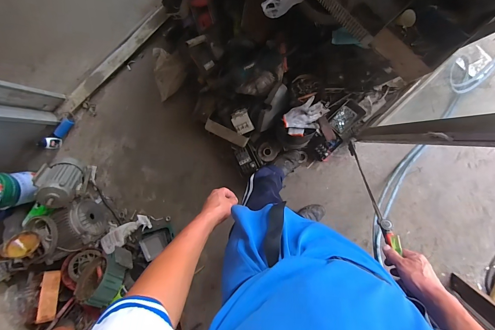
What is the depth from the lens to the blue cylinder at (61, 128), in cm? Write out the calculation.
Opposite edges: (69, 119), (56, 137)
Real span across the view ≈ 12.4 cm
Span in pixels = sqrt((69 - 56)^2 + (137 - 119)^2) = 22 px
Focal length ≈ 250 px
Depth = focal length * real span / span in pixels = 250 * 12.4 / 22 = 140.9 cm
